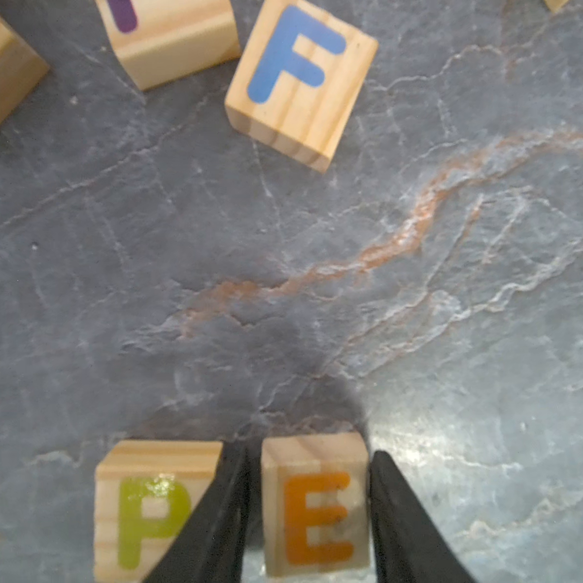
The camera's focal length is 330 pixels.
Prompt: Quick one: gripper-relative move to the block @ 314,468, all three components, in mm? Roughly is fine.
Response: 4 mm to the right; 10 mm up; 6 mm back

